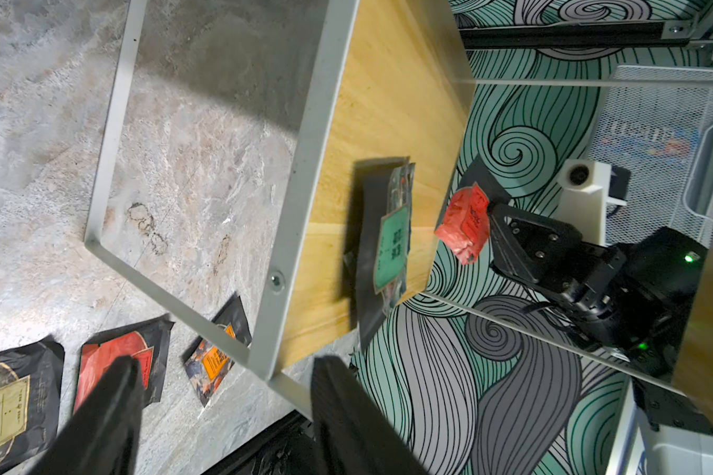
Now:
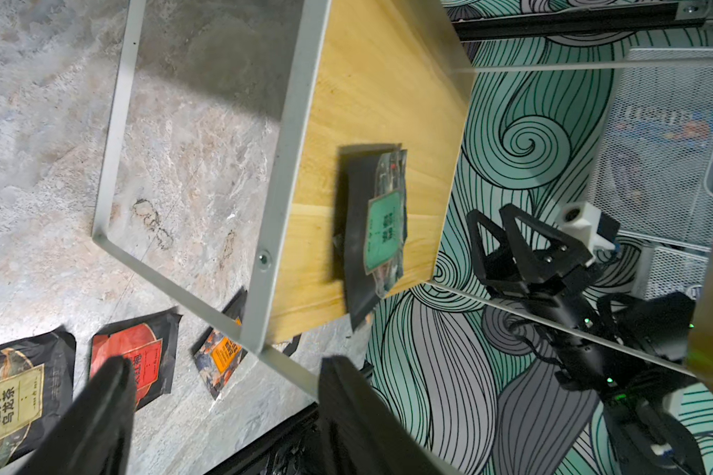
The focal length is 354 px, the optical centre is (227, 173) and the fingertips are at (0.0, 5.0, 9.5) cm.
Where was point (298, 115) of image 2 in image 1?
[319, 129]
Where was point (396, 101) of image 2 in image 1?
[408, 113]
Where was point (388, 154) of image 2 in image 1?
[399, 168]
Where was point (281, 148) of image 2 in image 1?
[298, 162]
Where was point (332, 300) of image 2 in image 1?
[339, 319]
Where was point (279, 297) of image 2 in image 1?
[291, 319]
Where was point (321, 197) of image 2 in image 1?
[335, 214]
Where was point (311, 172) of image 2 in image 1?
[327, 189]
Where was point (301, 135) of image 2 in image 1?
[320, 150]
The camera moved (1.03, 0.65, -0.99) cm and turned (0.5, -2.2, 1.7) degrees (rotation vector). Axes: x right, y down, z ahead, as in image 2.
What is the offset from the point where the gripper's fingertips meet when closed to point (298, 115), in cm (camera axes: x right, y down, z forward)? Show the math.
In image 1: (319, 129)
Lens distortion: small
Without the rotation = (319, 129) rotated by (-0.5, 2.2, -1.7) degrees = (332, 129)
Disparity in x = 332 − 298 = 34 px
Pixels from centre = 332 − 227 = 105 px
Depth = (focal length × move right − pixels from centre × move ahead) / disparity = (354 × 1.03 − 105 × (-0.99)) / 34 = (364.62 − (-103.95)) / 34 = 468.57 / 34 = 13.8 cm
Right of the camera ≈ 2.8 cm
Down from the camera ≈ -2.1 cm
From the fingertips = (right, down, depth) − fingertips = (2.8, -2.1, 13.8) − (0.0, 5.0, 9.5) = (2.8, -7.1, 4.3) cm
Is that point where the fingertips would close? no
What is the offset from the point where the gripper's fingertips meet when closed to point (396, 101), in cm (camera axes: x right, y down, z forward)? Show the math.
In image 1: (408, 113)
Lens distortion: small
Without the rotation = (408, 113) rotated by (-0.5, 2.2, -1.7) degrees = (423, 109)
Disparity in x = 423 − 396 = 27 px
Pixels from centre = 423 − 227 = 196 px
Depth = (focal length × move right − pixels from centre × move ahead) / disparity = (354 × 1.03 − 196 × (-0.99)) / 27 = (364.62 − (-194.04)) / 27 = 558.66 / 27 = 20.7 cm
Right of the camera ≈ 10.0 cm
Down from the camera ≈ -4.0 cm
From the fingertips = (right, down, depth) − fingertips = (10.0, -4.0, 20.7) − (0.0, 5.0, 9.5) = (10.0, -9.0, 11.2) cm
Is that point where the fingertips would close? no
